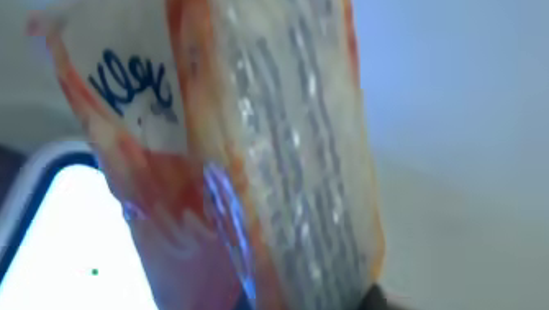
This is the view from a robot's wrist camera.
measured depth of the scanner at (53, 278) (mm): 224
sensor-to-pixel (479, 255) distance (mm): 323
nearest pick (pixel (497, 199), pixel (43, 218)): pixel (43, 218)
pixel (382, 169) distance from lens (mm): 280
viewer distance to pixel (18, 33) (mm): 254
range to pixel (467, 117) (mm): 241
